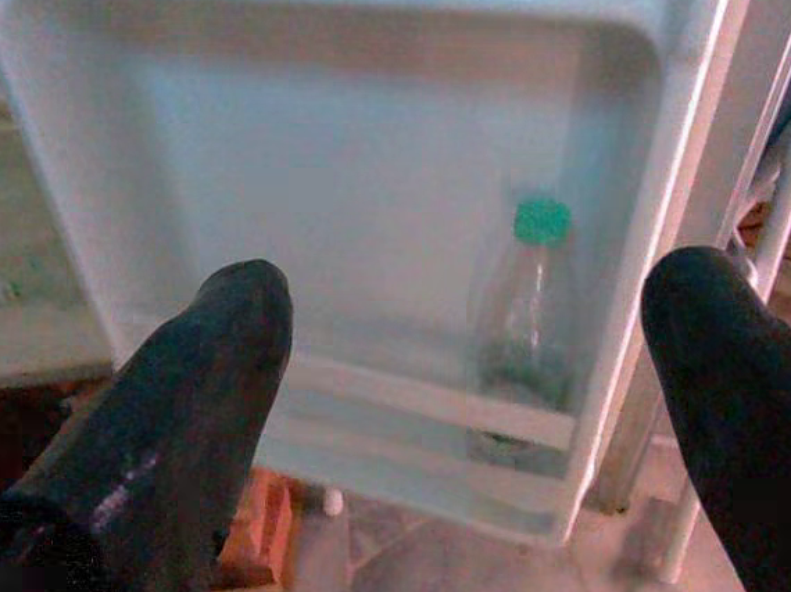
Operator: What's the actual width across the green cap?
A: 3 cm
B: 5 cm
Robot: A
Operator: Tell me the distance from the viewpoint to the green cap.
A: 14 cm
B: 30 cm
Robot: B
